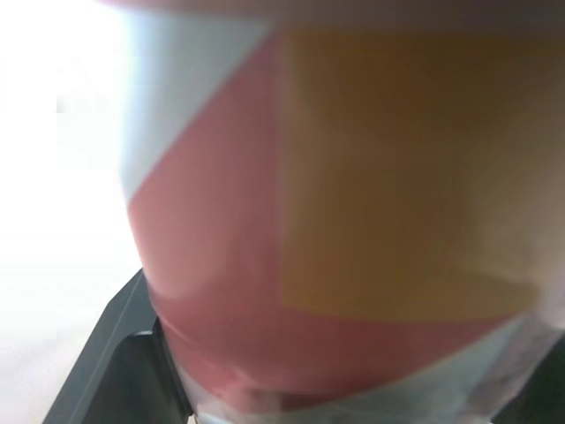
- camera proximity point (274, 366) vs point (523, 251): point (274, 366)
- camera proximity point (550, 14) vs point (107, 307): point (107, 307)
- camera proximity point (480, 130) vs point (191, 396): point (191, 396)
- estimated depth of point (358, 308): 3 inches
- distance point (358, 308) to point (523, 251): 2 inches
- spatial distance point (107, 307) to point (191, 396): 1 inch
